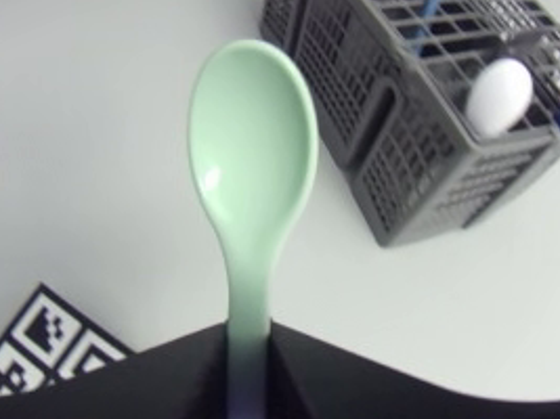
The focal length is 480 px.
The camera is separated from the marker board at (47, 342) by 18.1 centimetres.
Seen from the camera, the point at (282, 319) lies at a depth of 26.7 centimetres.
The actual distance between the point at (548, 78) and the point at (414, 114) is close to 8.7 centimetres.
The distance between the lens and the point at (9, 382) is 16.9 centimetres.
